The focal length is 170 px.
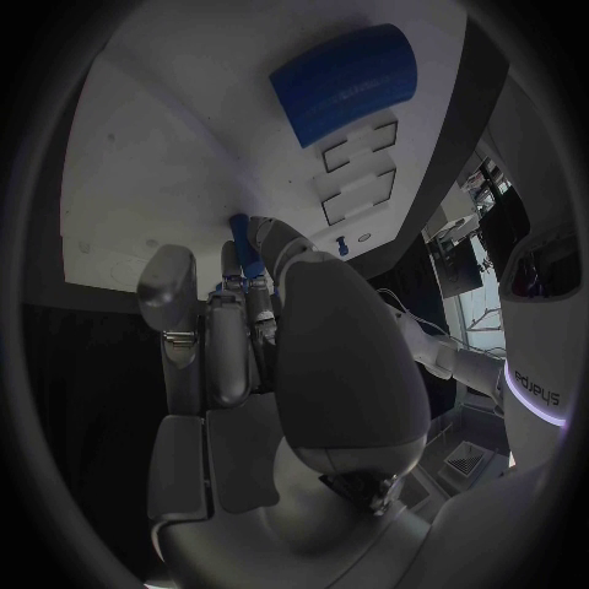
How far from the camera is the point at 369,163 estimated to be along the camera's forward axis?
0.335ft

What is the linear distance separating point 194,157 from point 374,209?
192mm

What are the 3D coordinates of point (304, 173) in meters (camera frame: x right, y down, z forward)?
(0.012, -0.076, 0.117)

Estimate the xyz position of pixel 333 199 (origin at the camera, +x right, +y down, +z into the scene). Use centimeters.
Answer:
(3.4, -6.1, 12.2)

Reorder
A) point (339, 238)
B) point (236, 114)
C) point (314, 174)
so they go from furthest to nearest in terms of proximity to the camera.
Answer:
1. point (339, 238)
2. point (314, 174)
3. point (236, 114)

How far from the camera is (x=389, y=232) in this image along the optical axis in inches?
10.47

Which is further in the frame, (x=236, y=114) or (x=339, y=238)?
(x=339, y=238)

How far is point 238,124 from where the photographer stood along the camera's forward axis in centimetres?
7.1

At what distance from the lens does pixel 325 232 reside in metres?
0.202

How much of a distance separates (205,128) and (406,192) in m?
0.219

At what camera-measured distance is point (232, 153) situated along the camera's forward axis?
0.279 ft

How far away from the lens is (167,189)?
0.246ft

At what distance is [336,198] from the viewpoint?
0.122 m

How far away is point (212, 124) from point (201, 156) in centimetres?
1.6

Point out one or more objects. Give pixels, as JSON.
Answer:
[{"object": "blue cylinder", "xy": [344, 85]}, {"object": "board", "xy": [160, 149]}]

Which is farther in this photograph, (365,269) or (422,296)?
(422,296)

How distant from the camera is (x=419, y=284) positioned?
1.065 m

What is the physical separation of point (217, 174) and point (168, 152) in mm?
31
